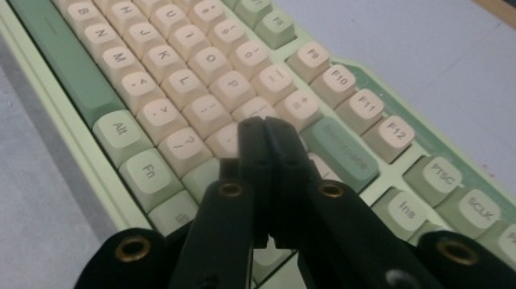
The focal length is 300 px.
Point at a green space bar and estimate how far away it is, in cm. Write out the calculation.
Position in the image: (89, 90)
Edges: (40, 51), (71, 31)
Apparent span = √((71 - 40)² + (51 - 31)²) = 37 px
True span ≈ 1.8 cm
Distance = focal length × true span / apparent span = 300 × 1.8 / 37 = 14.6 cm
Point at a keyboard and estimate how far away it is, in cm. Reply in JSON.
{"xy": [162, 53], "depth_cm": 15.1}
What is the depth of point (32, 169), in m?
0.140
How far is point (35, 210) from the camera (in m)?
0.131
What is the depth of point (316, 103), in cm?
14.6
